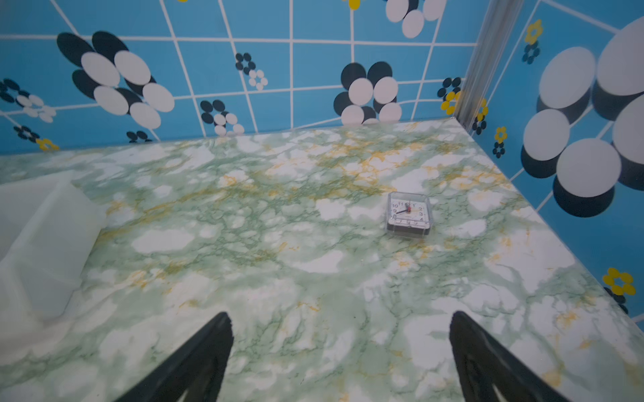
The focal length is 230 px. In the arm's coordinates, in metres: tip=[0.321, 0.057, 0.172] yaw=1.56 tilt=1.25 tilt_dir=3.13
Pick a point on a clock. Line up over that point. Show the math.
Clock: at (410, 221)
Spot straight below the gripper: (332, 383)
Gap right in the picture ≈ 0.105 m
Gap up in the picture ≈ 0.154 m
Picture right, in the arm's axes = (cos(yaw), sin(yaw)) = (cos(1.56), sin(1.56)) = (0.011, 1.000)
Picture up, in the arm's axes = (-sin(yaw), cos(yaw)) = (-1.000, 0.011)
Move = gap right × picture right + gap up × picture up = 0.105 × (0.011, 1.000) + 0.154 × (-1.000, 0.011) = (-0.153, 0.107) m
New position = tip + move = (0.321, 0.057) + (-0.153, 0.107) = (0.168, 0.164) m
Length of the move = √((-0.153)² + 0.107²) = 0.187 m
Lined up to begin with (within 0.02 m)? 0.187 ≥ 0.02, so no
